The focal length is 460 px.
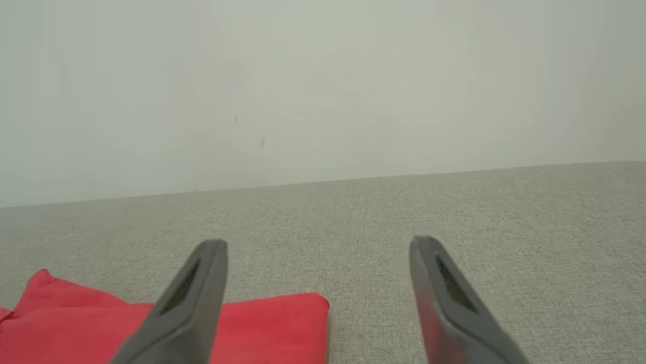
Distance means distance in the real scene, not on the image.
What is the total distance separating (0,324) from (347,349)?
0.646ft

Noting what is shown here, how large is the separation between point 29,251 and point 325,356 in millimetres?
313

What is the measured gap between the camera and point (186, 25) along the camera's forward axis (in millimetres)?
640

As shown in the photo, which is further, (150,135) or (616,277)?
(150,135)

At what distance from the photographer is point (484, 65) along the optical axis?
619 mm

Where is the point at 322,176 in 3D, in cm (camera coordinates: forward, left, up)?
(69.3, 0.2, 0.8)

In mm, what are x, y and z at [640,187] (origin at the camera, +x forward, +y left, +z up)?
(409, -288, -4)

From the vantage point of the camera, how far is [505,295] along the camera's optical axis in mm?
281

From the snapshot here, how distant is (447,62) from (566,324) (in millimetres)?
438

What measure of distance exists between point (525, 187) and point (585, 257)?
0.128m

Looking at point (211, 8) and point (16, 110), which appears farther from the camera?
point (16, 110)

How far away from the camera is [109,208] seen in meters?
0.489

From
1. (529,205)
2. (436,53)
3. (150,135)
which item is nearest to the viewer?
(529,205)

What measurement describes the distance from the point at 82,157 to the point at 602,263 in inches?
27.68

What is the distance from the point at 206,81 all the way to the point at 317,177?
0.203 meters

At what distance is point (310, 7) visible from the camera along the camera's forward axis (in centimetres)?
61.7

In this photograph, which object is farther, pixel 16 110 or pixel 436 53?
pixel 16 110

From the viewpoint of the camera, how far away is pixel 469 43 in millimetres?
612

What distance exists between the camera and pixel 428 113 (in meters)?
0.647

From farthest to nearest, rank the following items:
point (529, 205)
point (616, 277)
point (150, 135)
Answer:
point (150, 135)
point (529, 205)
point (616, 277)

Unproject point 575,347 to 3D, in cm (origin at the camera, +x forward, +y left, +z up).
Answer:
(23.7, -13.7, -8.9)

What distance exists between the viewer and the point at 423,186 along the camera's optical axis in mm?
453

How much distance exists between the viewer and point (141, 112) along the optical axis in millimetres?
686
